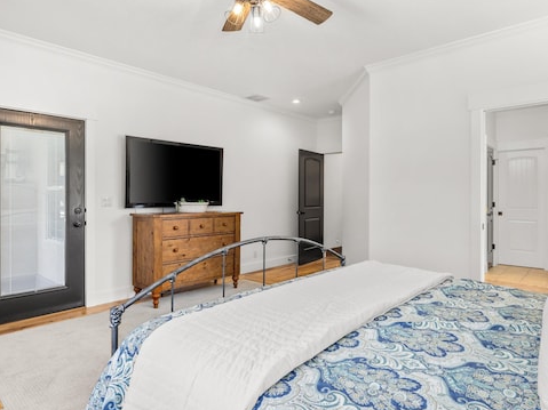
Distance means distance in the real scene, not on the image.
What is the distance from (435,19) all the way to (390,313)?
8.37ft

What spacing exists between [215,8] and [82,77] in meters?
1.85

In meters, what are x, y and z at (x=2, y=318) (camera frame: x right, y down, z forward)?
(-2.45, 1.03, 3.53)

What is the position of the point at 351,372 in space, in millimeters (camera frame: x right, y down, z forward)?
(235, 504, 1121)

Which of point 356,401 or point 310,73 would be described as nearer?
point 356,401

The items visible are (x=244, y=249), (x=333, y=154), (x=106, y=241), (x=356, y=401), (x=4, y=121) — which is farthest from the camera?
(x=333, y=154)

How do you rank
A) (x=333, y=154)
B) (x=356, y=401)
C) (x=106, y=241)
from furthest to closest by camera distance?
1. (x=333, y=154)
2. (x=106, y=241)
3. (x=356, y=401)

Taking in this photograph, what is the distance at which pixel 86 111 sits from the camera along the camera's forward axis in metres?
3.94

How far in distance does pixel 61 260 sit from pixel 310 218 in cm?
375

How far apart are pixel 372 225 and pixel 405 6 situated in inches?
87.4

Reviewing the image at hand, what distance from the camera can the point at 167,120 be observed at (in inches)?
182

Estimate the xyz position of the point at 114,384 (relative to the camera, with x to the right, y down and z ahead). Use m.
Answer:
(-0.56, 0.64, 1.36)

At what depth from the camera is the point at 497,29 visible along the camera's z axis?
315cm

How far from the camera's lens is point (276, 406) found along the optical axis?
0.97 m

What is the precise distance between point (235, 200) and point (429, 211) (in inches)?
107

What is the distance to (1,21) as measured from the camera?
3.19 m

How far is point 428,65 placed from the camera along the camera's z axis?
3.69m

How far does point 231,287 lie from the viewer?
482cm

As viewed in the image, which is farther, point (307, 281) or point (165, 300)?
point (165, 300)

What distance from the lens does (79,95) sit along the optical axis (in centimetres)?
390

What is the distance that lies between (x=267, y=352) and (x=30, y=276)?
136 inches

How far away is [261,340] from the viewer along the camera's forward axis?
1222 millimetres

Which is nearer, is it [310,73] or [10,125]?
[10,125]
